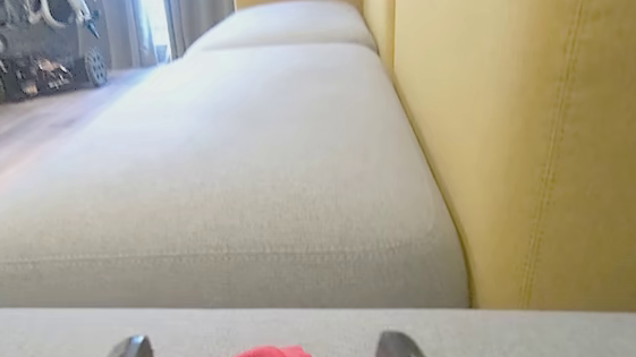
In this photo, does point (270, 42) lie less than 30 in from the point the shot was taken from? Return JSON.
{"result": false}
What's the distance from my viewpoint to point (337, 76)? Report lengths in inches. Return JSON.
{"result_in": 44.1}
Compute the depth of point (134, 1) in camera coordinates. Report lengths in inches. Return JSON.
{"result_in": 141.4}
